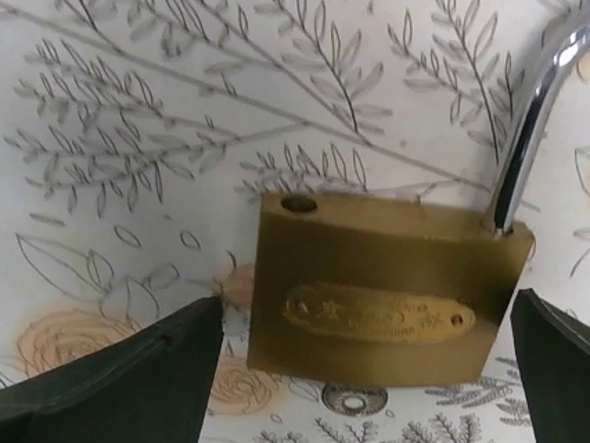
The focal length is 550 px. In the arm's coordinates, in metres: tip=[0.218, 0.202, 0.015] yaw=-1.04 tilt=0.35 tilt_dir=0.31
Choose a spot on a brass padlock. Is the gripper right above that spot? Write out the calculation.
Brass padlock: pixel (381, 291)
Spot straight below the gripper: (366, 308)
Offset right in the picture ≈ 0.003 m
Offset up in the picture ≈ 0.012 m
Picture right, in the arm's axes = (cos(yaw), sin(yaw)) = (cos(-1.04), sin(-1.04)) = (0.506, -0.862)
Picture up, in the arm's axes = (-sin(yaw), cos(yaw)) = (0.862, 0.506)
Move = offset right * picture right + offset up * picture up = 0.003 * (0.506, -0.862) + 0.012 * (0.862, 0.506) = (0.012, 0.003) m
New position = tip + move = (0.218, 0.202) + (0.012, 0.003) = (0.230, 0.205) m
Distance to move = sqrt(0.012^2 + 0.003^2) = 0.012 m
Lined up (within 0.02 m)? 0.012 < 0.02, so yes
